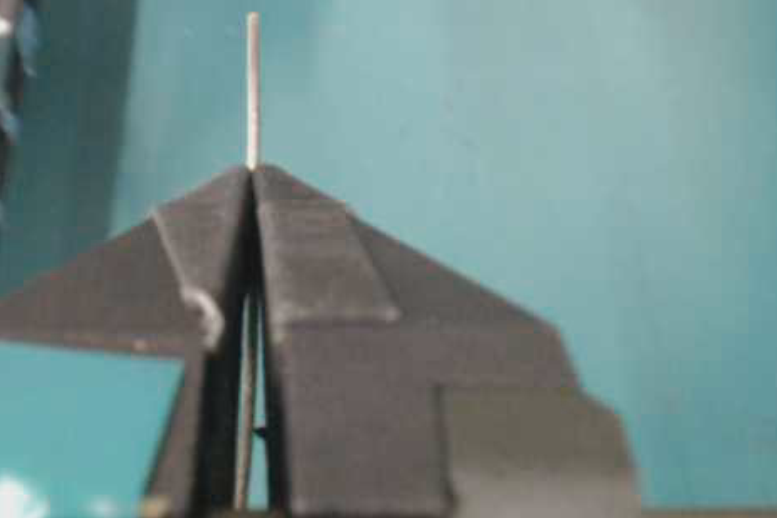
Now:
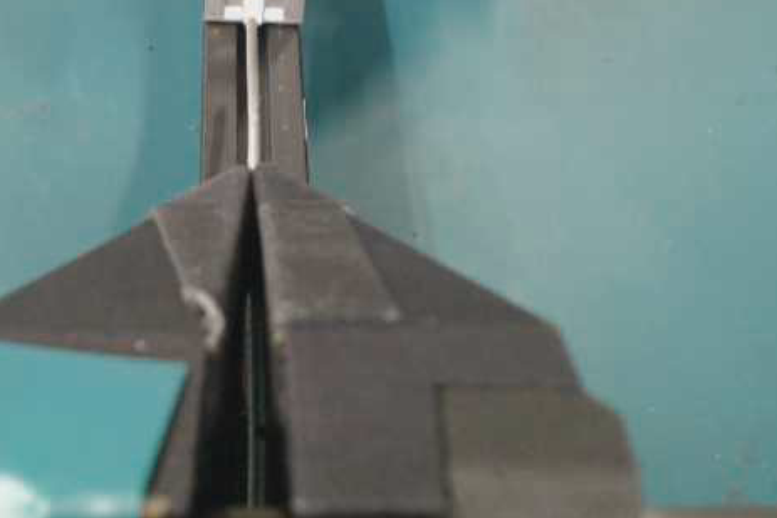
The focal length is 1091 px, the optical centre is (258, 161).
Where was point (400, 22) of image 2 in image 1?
[143, 67]
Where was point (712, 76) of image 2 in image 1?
[388, 112]
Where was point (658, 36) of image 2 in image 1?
[354, 75]
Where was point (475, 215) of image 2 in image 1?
hidden
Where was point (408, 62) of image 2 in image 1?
[140, 104]
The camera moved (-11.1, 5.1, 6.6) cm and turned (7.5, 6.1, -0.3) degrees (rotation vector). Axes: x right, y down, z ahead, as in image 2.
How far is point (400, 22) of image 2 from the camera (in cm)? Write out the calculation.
Match in image 1: (143, 67)
Lens distortion: small
With the camera's turn undone = (143, 67) rotated by (-7.5, -6.1, 0.3) degrees = (24, 209)
Disparity in x = 24 − 400 = -376 px
Pixels from centre = 24 − 258 = -234 px
Depth = (focal length × move right − pixels from centre × move ahead) / disparity = (1091 × (-11.1) − (-234) × 6.6) / (-376) = (-12110.1 − (-1544.4)) / (-376) = -10565.7 / (-376) = 28.1 cm
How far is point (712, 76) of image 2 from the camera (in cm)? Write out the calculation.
Match in image 1: (388, 112)
Lens distortion: small
With the camera's turn undone = (388, 112) rotated by (-7.5, -6.1, 0.3) degrees = (271, 255)
Disparity in x = 271 − 712 = -441 px
Pixels from centre = 271 − 258 = 13 px
Depth = (focal length × move right − pixels from centre × move ahead) / disparity = (1091 × (-11.1) − 13 × 6.6) / (-441) = (-12110.1 − 85.8) / (-441) = -12195.9 / (-441) = 27.7 cm
